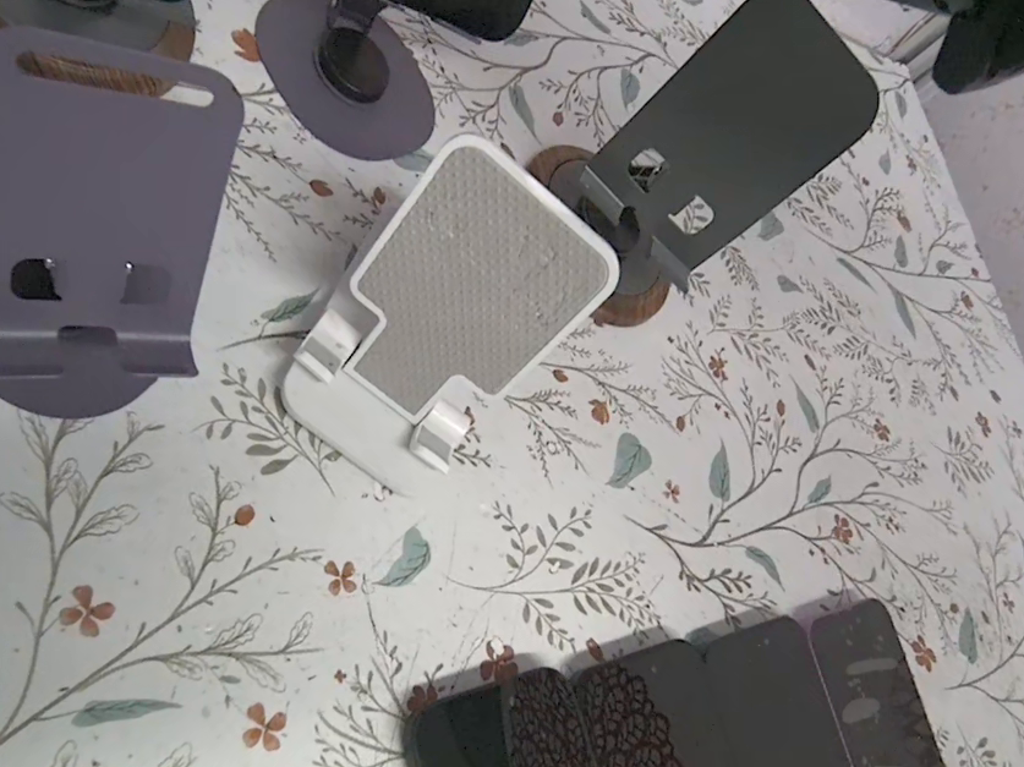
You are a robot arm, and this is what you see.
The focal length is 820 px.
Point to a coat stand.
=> This photo doesn't show any coat stand.
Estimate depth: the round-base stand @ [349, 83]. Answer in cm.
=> 35.4 centimeters
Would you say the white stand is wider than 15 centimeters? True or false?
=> False
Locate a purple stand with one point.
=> [93, 219]
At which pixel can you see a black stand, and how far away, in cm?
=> [729, 129], 32.8 centimeters
